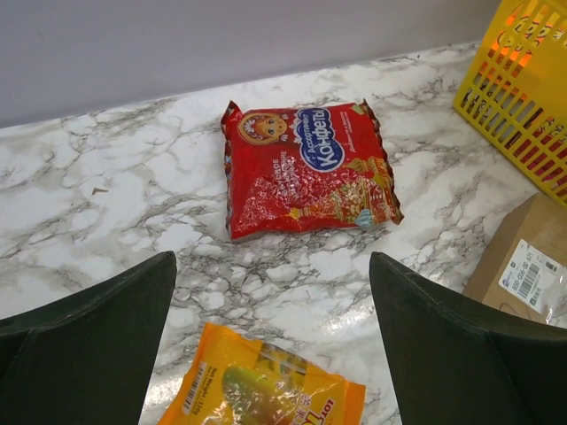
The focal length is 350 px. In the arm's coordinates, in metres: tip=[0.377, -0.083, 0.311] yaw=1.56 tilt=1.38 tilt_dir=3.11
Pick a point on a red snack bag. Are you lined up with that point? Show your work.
Red snack bag: at (307, 170)
Where the gripper would land if lowered vertically: (259, 345)
Gap right in the image ≈ 0.056 m
Gap up in the image ≈ 0.223 m
Image right, in the arm's axes = (cos(yaw), sin(yaw)) = (cos(1.56), sin(1.56)) = (0.011, 1.000)
Image up, in the arm's axes = (-sin(yaw), cos(yaw)) = (-1.000, 0.011)
Move = gap right × image right + gap up × image up = 0.056 × (0.011, 1.000) + 0.223 × (-1.000, 0.011) = (-0.222, 0.058) m
Goal = tip + move = (0.377, -0.083) + (-0.222, 0.058) = (0.155, -0.025) m
Length of the move = √((-0.222)² + 0.058²) = 0.229 m
Lined up (within 0.02 m)? 0.229 ≥ 0.02, so no
